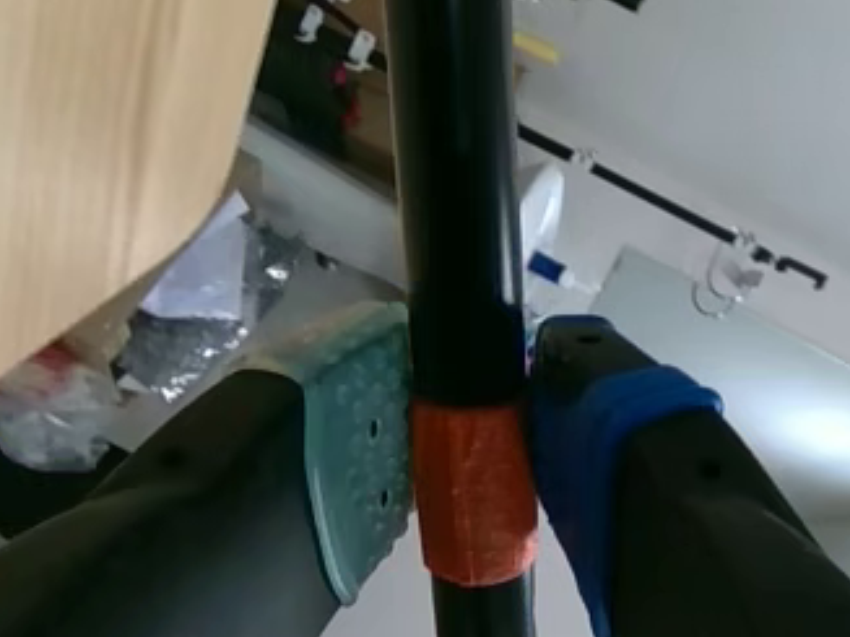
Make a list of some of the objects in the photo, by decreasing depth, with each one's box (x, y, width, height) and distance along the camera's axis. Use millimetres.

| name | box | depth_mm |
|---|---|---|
| clear plastic bag | [117, 216, 187, 187] | 1855 |
| cardboard box | [62, 151, 201, 218] | 1689 |

